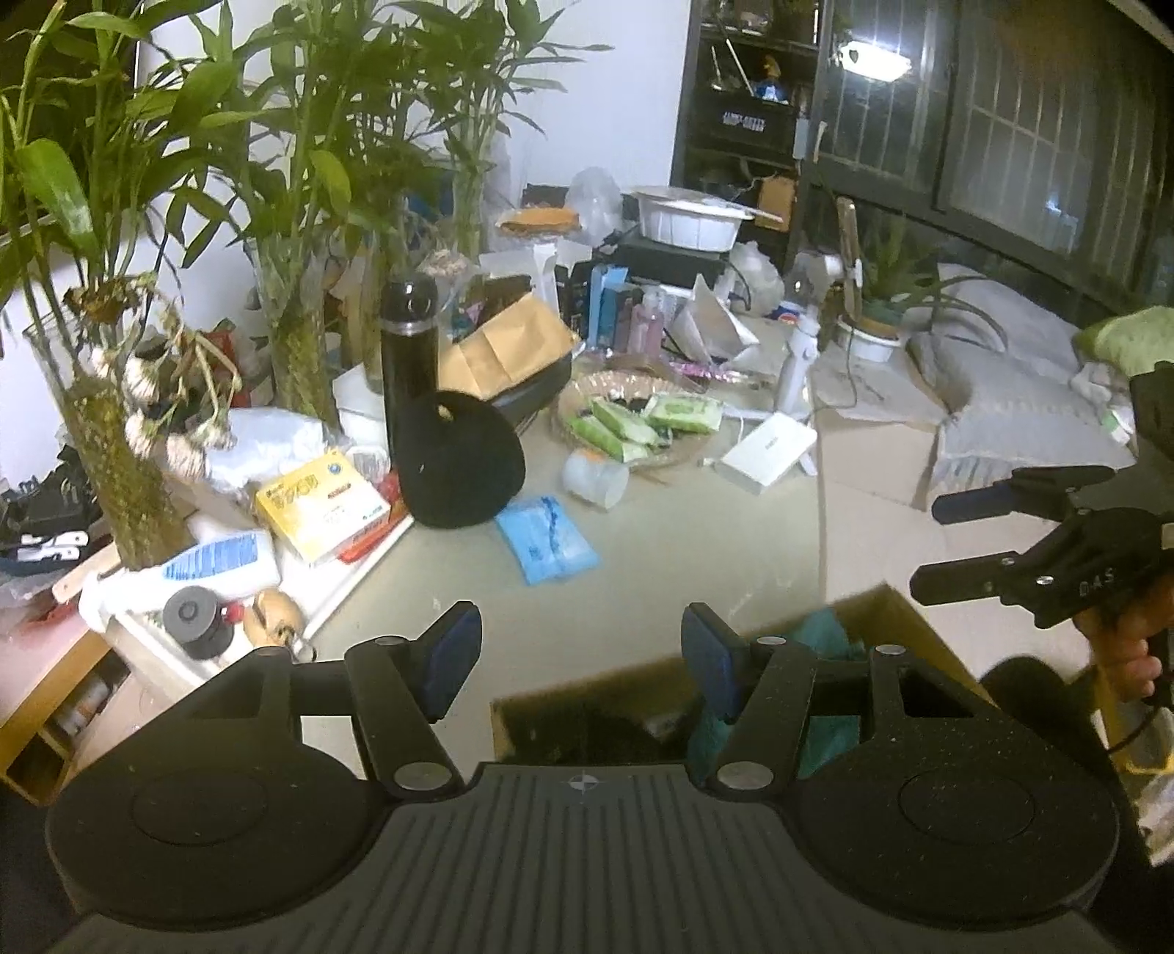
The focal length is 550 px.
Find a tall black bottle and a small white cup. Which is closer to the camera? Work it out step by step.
Tall black bottle: pixel (408, 366), depth: about 54.9 cm
Small white cup: pixel (596, 475), depth: about 60.9 cm
Compare the depths: 54.9 < 60.9
Closer to the camera: tall black bottle
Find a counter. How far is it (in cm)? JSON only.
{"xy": [660, 557], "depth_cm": 57.7}
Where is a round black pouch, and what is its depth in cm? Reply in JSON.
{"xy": [459, 461], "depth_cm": 52.3}
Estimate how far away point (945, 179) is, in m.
1.576
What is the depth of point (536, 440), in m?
0.731
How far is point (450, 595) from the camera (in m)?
0.502
